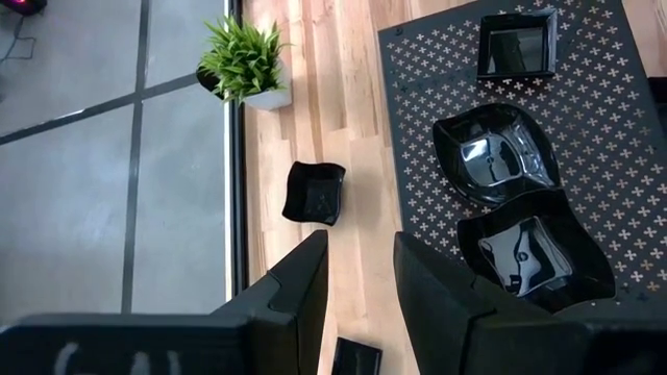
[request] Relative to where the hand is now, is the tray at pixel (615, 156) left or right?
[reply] right
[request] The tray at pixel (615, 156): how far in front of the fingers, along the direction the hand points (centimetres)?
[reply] 17.7
